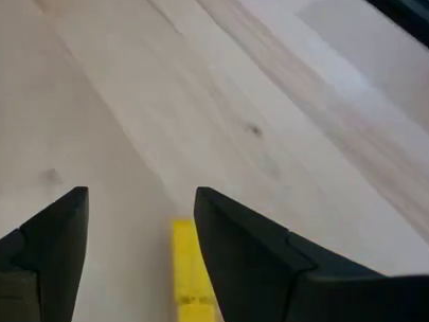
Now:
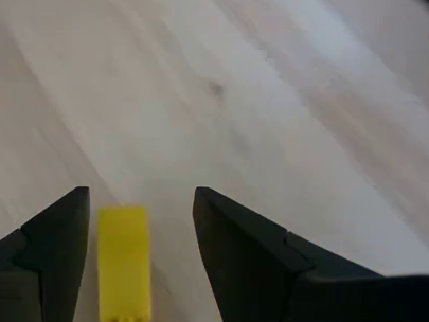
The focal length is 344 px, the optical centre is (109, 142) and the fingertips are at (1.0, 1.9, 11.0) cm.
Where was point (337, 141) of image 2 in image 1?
[356, 168]
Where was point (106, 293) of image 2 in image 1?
[179, 277]
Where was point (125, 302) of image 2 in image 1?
[192, 285]
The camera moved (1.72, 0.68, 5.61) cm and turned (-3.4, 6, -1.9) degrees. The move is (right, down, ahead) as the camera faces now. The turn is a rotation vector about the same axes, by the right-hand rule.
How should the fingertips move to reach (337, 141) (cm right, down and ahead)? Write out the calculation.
In image 1: (356, 168)
Lens distortion: small
Without the rotation = (356, 168) rotated by (3.4, -6, 1.9) degrees = (304, 154)
Disparity in x = 304 - 337 = -33 px
Pixels from centre = 304 - 109 = 195 px
Depth = (focal length * move right - pixels from centre * move ahead) / disparity = (344 * 1.72 - 195 * 5.61) / (-33) = (591.68 - 1093.95) / (-33) = -502.27 / (-33) = 15.2 cm
Right of the camera = (x - centre x) * depth / focal length = (337 - 109) * 15.2 / 344 = 10.1 cm
Down from the camera = (y - centre y) * depth / focal length = (141 - 142) * 15.2 / 344 = 0.0 cm
From the fingertips = (right, down, depth) - fingertips = (10.1, 0.0, 15.2) - (1.0, 1.9, 11.0) = (9.1, -1.9, 4.2) cm
Between the fingers? no
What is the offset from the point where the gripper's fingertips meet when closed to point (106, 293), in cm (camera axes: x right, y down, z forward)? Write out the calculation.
In image 1: (179, 277)
Lens distortion: small
Without the rotation = (179, 277) rotated by (3.4, -6, 1.9) degrees = (137, 254)
Disparity in y = 254 - 293 = -39 px
Pixels from centre = 254 - 142 = 112 px
Depth = (focal length * move down - pixels from centre * move ahead) / disparity = (344 * 0.68 - 112 * 5.61) / (-39) = (233.92 - 628.32) / (-39) = -394.4 / (-39) = 10.1 cm
Right of the camera = (x - centre x) * depth / focal length = (106 - 109) * 10.1 / 344 = -0.1 cm
Down from the camera = (y - centre y) * depth / focal length = (293 - 142) * 10.1 / 344 = 4.4 cm
From the fingertips = (right, down, depth) - fingertips = (-0.1, 4.4, 10.1) - (1.0, 1.9, 11.0) = (-1.1, 2.5, -0.9) cm
Between the fingers? no
